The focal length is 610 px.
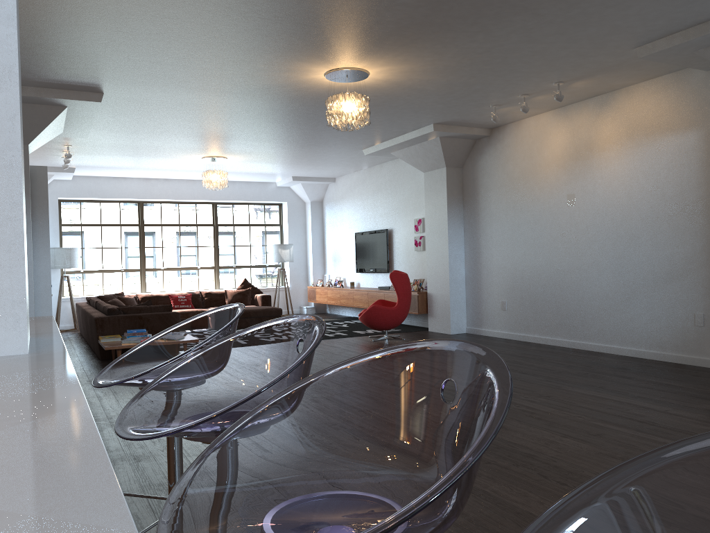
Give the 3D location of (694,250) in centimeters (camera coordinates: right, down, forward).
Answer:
(341, -16, 617)

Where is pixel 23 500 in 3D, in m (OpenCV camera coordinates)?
(-0.42, 0.29, 0.78)

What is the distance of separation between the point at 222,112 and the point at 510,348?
4585 millimetres

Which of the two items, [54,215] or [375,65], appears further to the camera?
[54,215]

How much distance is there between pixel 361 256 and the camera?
12318mm

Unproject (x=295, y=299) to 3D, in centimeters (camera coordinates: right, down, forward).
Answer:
(-136, 75, 1409)

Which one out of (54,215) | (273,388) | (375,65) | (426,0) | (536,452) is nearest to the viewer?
(273,388)

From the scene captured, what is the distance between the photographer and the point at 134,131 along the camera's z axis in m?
8.28

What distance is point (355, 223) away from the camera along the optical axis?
12681mm

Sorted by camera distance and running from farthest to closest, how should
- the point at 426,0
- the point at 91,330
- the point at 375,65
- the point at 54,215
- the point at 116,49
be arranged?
1. the point at 54,215
2. the point at 91,330
3. the point at 375,65
4. the point at 116,49
5. the point at 426,0

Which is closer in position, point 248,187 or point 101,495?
point 101,495

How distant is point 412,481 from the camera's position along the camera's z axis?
0.96 metres

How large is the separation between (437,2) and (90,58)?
3.06m

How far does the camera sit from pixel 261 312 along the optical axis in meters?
11.2

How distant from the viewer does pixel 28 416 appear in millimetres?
1225

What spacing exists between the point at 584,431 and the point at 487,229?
5260 mm

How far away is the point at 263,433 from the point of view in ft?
3.47

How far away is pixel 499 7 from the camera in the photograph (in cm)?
455

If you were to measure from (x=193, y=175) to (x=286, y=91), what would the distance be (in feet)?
21.2

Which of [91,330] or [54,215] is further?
[54,215]

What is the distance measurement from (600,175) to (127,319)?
19.9 feet

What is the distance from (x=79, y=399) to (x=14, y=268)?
1.00 meters

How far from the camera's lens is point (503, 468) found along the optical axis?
3.34 meters
